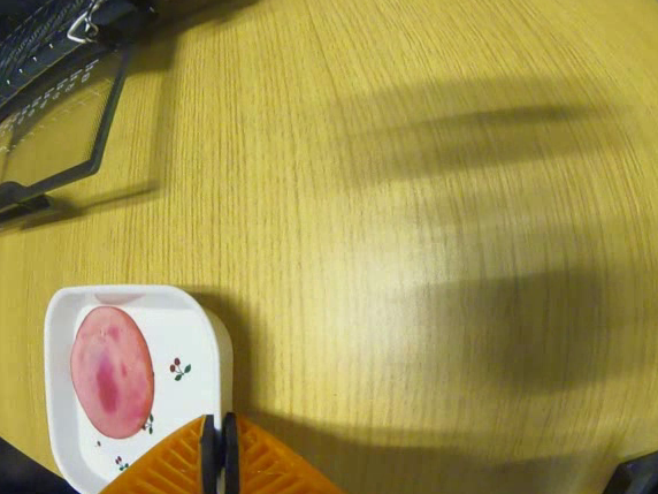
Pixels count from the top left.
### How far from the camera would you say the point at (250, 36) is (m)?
Roughly 0.195 m.

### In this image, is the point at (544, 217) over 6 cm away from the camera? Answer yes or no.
Yes.

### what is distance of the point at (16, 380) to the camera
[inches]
Roughly 8.8 in.

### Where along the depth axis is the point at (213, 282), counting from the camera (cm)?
Roughly 17.8 cm.

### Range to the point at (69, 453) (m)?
Roughly 0.160 m.

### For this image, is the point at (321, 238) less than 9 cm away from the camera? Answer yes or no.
No.

